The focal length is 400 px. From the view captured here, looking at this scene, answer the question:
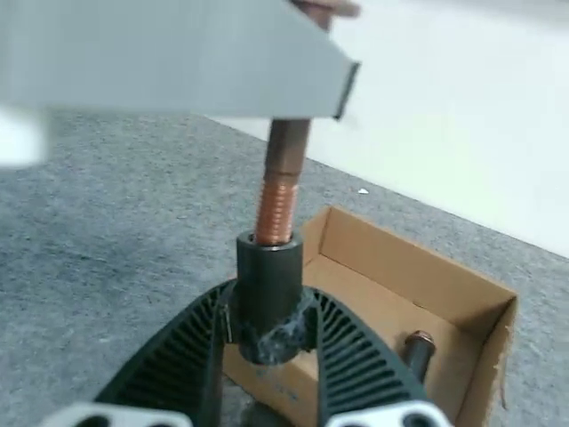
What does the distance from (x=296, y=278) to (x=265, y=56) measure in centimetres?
6.1

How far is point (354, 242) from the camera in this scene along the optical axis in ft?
1.107

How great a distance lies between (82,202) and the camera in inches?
15.24

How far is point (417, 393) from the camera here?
3.16 inches

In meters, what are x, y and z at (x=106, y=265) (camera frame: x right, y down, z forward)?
(-0.148, 0.041, 0.317)

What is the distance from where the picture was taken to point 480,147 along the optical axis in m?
0.424

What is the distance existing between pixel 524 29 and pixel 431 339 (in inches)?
11.57

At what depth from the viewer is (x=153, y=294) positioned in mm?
298

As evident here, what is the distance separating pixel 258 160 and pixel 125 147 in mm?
166

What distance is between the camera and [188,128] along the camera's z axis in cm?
58.9

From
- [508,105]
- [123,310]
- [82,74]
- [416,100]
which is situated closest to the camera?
[82,74]

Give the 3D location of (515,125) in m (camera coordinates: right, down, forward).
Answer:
(0.220, -0.088, 0.401)

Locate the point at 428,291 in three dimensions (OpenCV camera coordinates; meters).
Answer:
(0.105, 0.061, 0.316)

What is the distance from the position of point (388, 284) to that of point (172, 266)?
7.06 inches

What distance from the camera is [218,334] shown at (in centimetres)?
10.2

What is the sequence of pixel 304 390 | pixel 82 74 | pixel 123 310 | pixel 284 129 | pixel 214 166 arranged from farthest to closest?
pixel 214 166, pixel 123 310, pixel 304 390, pixel 284 129, pixel 82 74

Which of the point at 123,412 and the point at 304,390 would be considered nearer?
the point at 123,412

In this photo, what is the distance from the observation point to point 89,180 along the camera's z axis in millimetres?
424

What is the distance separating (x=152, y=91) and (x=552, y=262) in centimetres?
46.2

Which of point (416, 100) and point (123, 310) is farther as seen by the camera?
point (416, 100)

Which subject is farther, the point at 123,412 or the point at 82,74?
the point at 123,412

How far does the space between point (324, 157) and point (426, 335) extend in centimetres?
29.8

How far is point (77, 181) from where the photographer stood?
0.421 meters
